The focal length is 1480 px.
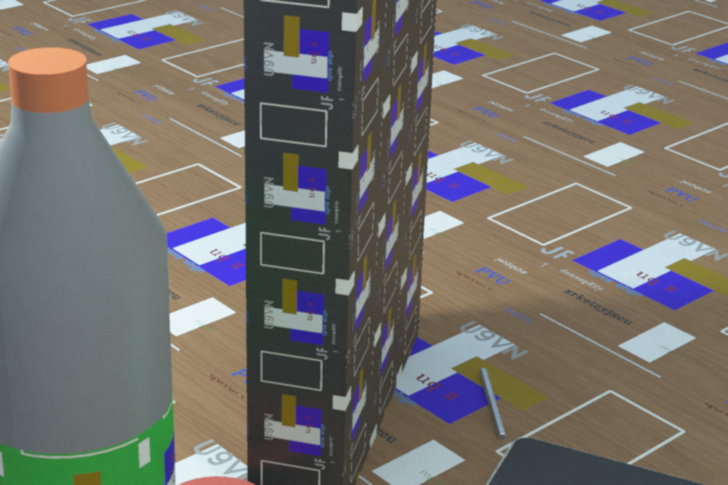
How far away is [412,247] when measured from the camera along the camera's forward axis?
936 mm

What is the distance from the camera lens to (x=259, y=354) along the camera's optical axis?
2.595 feet

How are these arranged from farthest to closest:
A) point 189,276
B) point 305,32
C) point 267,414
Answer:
1. point 189,276
2. point 267,414
3. point 305,32

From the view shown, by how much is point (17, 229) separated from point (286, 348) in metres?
0.24

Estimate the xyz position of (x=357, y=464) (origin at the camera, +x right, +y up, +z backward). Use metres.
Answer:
(-0.004, -0.128, -0.851)

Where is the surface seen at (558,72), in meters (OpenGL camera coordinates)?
(0.193, 0.169, -1.466)

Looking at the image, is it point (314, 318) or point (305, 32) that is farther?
point (314, 318)

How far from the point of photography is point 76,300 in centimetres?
58.0

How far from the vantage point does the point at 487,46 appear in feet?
5.01

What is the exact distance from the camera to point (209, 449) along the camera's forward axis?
34.68 inches

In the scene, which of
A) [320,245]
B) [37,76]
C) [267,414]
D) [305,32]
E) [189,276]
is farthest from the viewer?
[189,276]

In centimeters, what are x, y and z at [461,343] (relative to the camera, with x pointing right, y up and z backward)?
(6.6, -6.8, -99.8)

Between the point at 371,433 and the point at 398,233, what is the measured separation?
0.12 meters

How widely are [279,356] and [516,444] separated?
0.573ft

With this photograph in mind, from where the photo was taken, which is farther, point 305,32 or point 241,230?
point 241,230

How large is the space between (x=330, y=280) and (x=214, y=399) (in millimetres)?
201

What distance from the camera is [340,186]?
2.410ft

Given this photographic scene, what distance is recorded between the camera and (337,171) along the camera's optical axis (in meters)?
0.73

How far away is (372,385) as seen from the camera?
86.4cm

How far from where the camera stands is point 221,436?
2.932 ft

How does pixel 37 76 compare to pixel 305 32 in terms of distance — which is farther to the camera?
pixel 305 32

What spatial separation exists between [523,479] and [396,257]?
0.15m

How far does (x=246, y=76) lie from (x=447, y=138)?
60.4 cm
